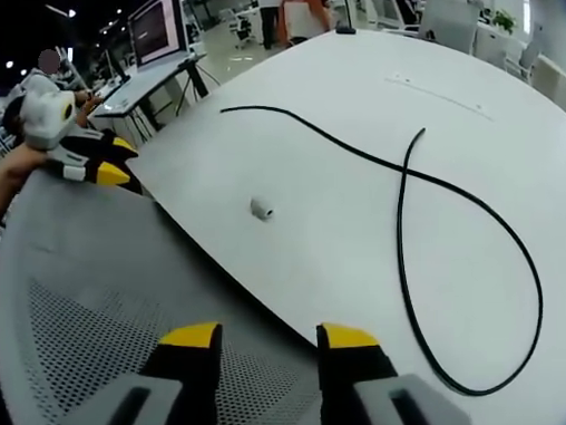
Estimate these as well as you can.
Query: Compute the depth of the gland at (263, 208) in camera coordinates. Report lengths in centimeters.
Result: 31 cm
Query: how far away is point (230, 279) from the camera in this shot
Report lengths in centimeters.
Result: 29 cm
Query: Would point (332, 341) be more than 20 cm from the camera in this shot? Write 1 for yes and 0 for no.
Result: 0
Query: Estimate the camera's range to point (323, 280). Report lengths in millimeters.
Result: 247 mm
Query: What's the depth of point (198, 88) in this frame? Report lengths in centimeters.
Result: 72 cm
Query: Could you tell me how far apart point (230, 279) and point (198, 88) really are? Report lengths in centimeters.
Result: 72 cm
